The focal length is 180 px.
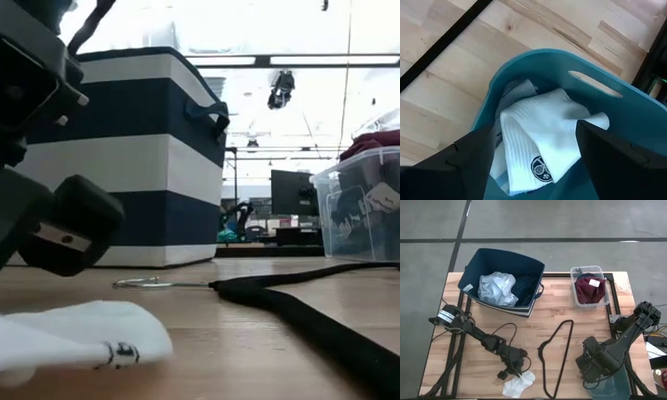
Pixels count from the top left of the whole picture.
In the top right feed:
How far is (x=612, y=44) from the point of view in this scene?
0.266 meters

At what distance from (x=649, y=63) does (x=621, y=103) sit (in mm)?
120

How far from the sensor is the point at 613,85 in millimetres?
163

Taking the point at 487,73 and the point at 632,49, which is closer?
the point at 487,73

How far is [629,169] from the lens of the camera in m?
0.063

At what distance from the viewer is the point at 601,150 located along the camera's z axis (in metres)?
0.080

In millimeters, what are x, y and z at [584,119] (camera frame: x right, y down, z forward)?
(59, 22, 213)

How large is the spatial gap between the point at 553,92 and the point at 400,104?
0.188m

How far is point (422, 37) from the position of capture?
0.206m

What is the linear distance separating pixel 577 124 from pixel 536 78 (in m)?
0.113

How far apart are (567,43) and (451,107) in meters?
0.175

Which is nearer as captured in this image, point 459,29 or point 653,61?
point 459,29

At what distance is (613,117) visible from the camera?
0.749 ft

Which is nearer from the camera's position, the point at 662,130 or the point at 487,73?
the point at 662,130

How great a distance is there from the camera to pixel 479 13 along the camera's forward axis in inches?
8.50

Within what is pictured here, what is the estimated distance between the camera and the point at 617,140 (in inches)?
3.09

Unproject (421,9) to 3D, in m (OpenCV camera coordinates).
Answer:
(-0.131, -0.106, 0.201)
